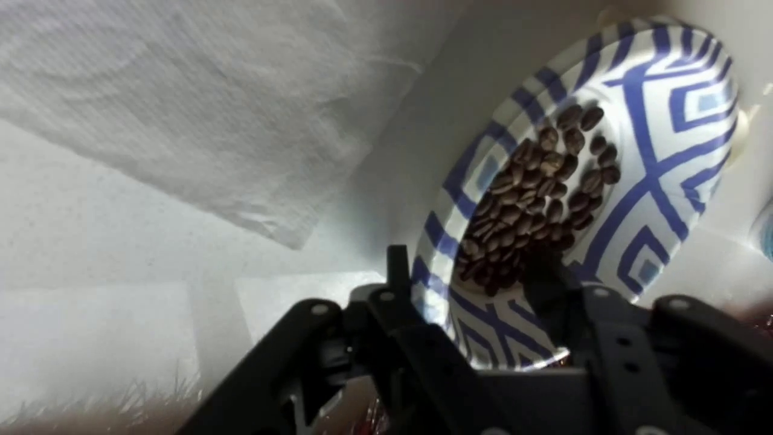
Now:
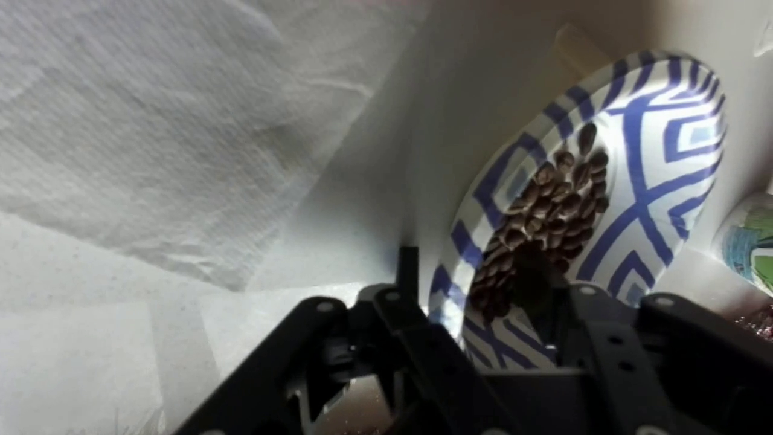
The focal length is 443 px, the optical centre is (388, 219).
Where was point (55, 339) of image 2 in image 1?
[141, 284]
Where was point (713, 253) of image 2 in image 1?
[750, 242]
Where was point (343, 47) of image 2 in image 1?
[399, 26]
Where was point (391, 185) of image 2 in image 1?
[435, 157]
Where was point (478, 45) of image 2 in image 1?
[523, 25]
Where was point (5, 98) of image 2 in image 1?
[116, 68]
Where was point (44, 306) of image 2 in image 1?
[134, 253]
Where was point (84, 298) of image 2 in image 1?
[167, 248]
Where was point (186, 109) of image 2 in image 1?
[261, 81]
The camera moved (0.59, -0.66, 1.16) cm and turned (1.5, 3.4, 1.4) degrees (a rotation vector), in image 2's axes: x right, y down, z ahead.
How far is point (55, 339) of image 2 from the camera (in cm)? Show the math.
In image 1: (141, 284)
Lens distortion: small
Corrected for the turn = (141, 284) rotated by (-1.5, -3.4, -1.4) degrees = (106, 305)
Shift in x = 106 − 55 = 51 px
Pixels from centre = 106 − 388 = -282 px
Depth = (focal length × move right − pixels from centre × move ahead) ÷ shift = (443 × 0.59 − (-282) × 1.16) ÷ 51 = (261.37 − (-327.12)) ÷ 51 = 588.49 ÷ 51 = 11.5 cm
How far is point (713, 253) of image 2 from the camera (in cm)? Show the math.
In image 1: (750, 242)
Lens distortion: small
Corrected for the turn = (750, 242) rotated by (-1.5, -3.4, -1.4) degrees = (709, 244)
Shift in y = 244 − 253 = -9 px, too small to triangulate
Estimated depth ≈ 33.6 cm
